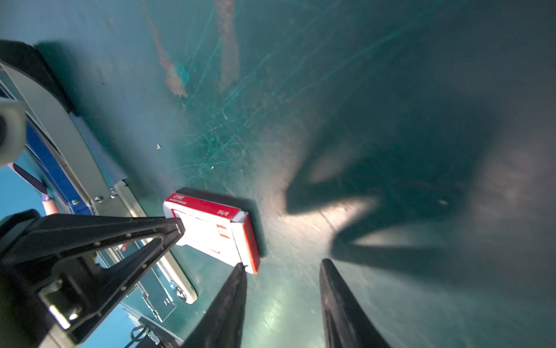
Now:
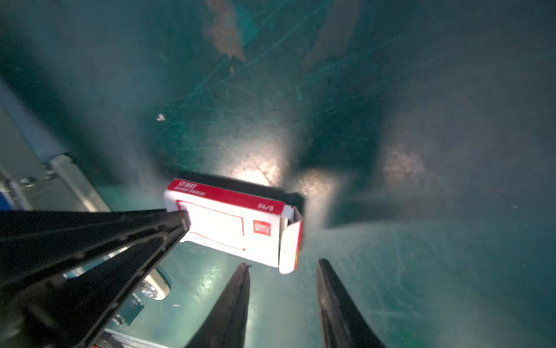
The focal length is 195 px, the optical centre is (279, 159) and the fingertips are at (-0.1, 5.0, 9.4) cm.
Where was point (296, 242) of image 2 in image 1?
[246, 244]
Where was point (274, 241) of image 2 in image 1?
[233, 243]
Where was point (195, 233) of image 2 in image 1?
[190, 238]
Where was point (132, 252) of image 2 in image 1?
[142, 250]
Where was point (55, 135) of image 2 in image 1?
[119, 168]
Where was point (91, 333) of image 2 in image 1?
[106, 305]
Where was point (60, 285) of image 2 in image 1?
[96, 272]
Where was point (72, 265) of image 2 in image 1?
[92, 249]
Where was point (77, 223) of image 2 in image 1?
[100, 222]
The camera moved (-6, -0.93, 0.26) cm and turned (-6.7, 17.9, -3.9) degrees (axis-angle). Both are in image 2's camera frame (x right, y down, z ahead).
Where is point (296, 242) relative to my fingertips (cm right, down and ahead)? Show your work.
Same point in image 1: (246, 244)
Lens distortion: small
With the camera's turn undone = (246, 244) rotated by (6.7, -17.9, 3.9) degrees = (175, 221)
Parallax in x = 175 − 296 = -121 px
Pixels from centre = 175 − 279 = -104 px
Depth = (focal length × move right − pixels from centre × move ahead) ÷ parallax = (195 × (-6) − (-104) × 0.26) ÷ (-121) = (-1170 − (-27.04)) ÷ (-121) = -1142.96 ÷ (-121) = 9.4 cm
Right of the camera ≈ 0.8 cm
Down from the camera ≈ 3.8 cm
Offset = (right, down, depth) − fingertips = (0.8, 3.8, 9.4) − (-0.1, 5.0, 9.4) = (0.9, -1.2, 0.0) cm
Between the fingers? maybe
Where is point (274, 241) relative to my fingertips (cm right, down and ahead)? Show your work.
Same point in image 1: (233, 243)
Lens distortion: small
With the camera's turn undone = (233, 243) rotated by (6.7, -17.9, 3.9) degrees = (159, 221)
Parallax in x = 159 − 274 = -115 px
Pixels from centre = 159 − 279 = -120 px
Depth = (focal length × move right − pixels from centre × move ahead) ÷ parallax = (195 × (-6) − (-120) × 0.26) ÷ (-115) = (-1170 − (-31.2)) ÷ (-115) = -1138.8 ÷ (-115) = 9.9 cm
Right of the camera ≈ -0.3 cm
Down from the camera ≈ 3.9 cm
Offset = (right, down, depth) − fingertips = (-0.3, 3.9, 9.9) − (-0.1, 5.0, 9.4) = (-0.2, -1.1, 0.5) cm
Between the fingers? maybe
